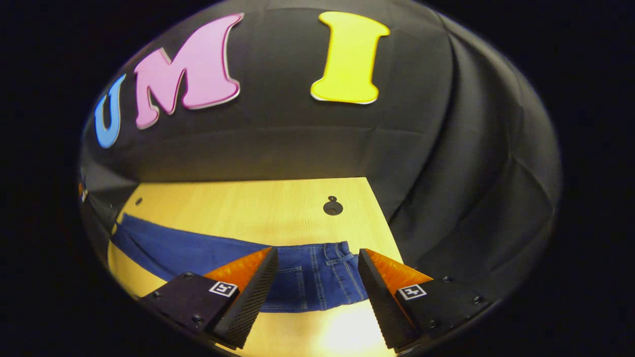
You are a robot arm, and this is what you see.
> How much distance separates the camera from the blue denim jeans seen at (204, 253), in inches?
11
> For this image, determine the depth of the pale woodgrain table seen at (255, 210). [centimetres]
44
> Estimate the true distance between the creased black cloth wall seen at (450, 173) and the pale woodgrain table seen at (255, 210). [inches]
25
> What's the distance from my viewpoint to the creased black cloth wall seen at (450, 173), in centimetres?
42
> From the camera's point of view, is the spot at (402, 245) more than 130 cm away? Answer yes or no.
No.
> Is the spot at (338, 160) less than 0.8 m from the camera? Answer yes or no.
Yes.
